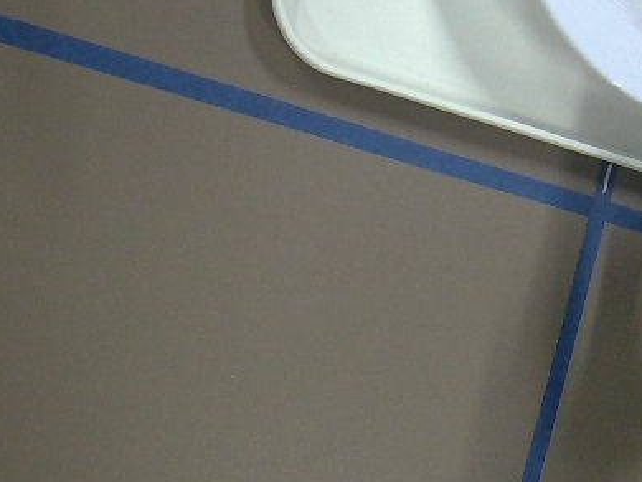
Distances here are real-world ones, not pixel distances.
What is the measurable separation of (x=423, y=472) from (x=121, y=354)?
0.151 m

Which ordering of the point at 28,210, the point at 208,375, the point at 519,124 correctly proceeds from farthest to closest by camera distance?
the point at 519,124, the point at 208,375, the point at 28,210

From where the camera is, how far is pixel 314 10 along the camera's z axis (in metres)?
0.334

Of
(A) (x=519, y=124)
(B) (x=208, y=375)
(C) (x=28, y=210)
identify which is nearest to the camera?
(C) (x=28, y=210)

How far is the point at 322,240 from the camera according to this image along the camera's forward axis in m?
0.340

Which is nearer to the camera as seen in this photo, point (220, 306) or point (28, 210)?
point (28, 210)

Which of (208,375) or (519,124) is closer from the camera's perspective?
(208,375)

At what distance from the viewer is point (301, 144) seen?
0.337m

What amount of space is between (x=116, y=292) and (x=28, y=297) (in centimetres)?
3.4

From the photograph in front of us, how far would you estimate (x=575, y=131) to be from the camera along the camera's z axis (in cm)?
37.5

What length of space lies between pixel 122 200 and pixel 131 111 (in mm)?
36

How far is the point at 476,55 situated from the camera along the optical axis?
0.360 m

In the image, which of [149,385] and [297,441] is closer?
[149,385]

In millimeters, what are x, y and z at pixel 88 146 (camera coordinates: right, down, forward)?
(-93, -38, 308)

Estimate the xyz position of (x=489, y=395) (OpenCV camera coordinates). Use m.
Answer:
(0.080, 0.074, 0.367)

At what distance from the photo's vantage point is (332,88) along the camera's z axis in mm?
341

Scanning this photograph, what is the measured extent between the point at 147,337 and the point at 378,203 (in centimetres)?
11.8

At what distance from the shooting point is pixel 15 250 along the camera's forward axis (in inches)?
11.80

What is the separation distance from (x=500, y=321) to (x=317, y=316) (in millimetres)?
92

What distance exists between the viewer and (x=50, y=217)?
304 mm

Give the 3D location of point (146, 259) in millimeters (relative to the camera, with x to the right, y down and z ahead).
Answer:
(-73, 8, 316)

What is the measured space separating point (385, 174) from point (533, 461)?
16.0 centimetres

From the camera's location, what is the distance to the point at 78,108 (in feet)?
1.008
